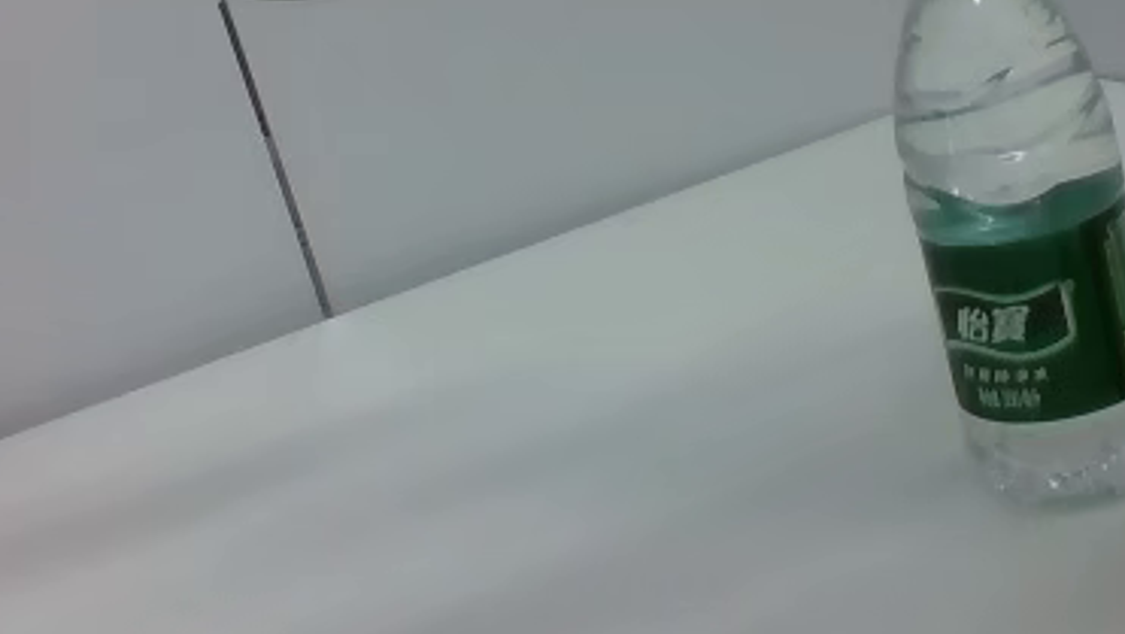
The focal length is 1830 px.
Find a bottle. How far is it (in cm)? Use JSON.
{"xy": [1005, 138], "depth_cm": 49.1}
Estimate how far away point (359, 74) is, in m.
0.919
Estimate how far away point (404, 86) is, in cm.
92.9
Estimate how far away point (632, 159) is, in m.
0.978
